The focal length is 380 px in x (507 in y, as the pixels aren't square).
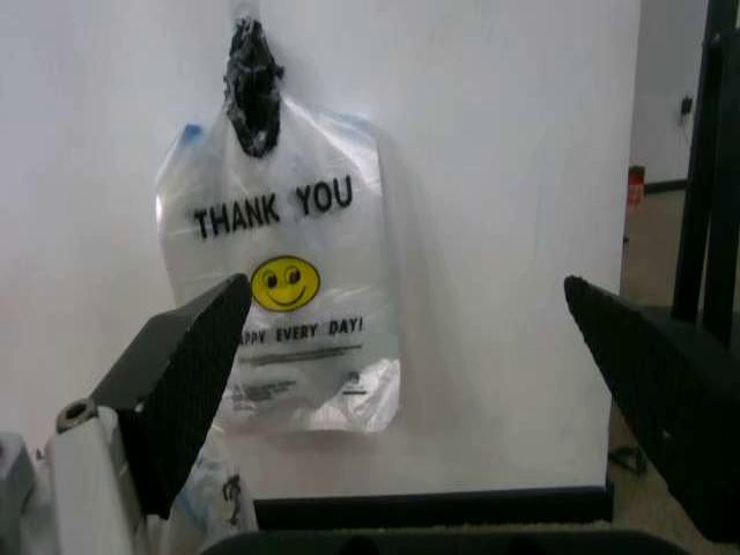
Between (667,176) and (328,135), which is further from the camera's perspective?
(667,176)

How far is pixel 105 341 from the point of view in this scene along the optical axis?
2.108ft

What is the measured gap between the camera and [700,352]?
0.262ft

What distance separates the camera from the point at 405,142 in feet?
1.727

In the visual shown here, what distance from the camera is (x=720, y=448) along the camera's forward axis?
0.072 m

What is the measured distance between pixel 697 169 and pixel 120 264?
116.1cm

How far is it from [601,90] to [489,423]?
0.401 meters

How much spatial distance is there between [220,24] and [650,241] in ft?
6.797

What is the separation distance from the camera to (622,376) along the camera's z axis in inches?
3.77

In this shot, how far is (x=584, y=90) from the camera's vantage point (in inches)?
19.50

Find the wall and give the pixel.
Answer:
(405, 296)

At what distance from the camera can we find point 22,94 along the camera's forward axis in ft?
1.836

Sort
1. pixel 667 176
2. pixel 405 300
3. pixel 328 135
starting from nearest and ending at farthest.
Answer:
1. pixel 328 135
2. pixel 405 300
3. pixel 667 176

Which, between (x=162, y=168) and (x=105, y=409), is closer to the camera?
(x=105, y=409)

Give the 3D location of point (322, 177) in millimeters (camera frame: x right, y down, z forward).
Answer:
(-59, -104, 506)

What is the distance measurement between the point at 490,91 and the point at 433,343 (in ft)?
0.939

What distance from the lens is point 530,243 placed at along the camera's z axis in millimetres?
544

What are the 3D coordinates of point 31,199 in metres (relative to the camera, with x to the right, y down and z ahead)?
(-0.537, -0.098, 0.597)
